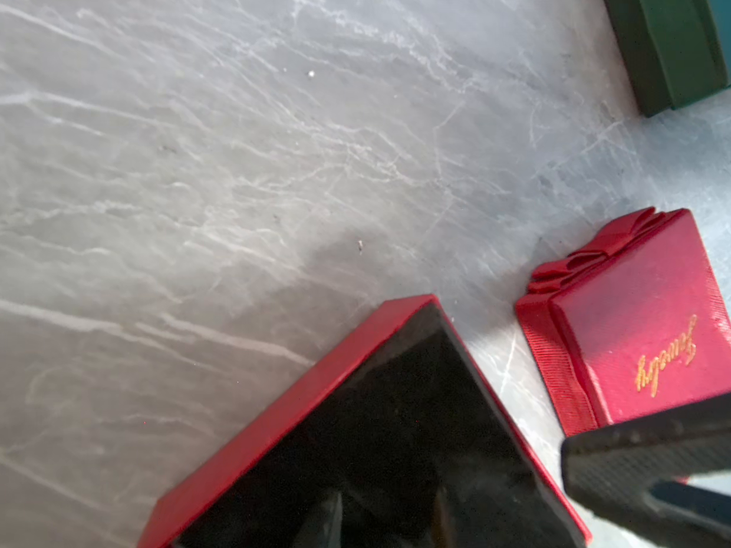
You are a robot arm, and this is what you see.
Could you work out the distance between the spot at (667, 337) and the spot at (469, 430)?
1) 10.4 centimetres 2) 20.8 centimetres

1)

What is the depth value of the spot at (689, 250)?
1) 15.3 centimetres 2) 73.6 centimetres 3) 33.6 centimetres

1)

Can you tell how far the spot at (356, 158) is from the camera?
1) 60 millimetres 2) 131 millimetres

2)

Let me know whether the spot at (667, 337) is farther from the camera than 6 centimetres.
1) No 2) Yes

2)

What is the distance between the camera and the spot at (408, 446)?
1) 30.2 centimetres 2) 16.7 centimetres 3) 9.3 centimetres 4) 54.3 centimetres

3)

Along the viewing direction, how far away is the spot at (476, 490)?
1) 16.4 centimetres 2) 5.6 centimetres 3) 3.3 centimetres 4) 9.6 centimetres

4)

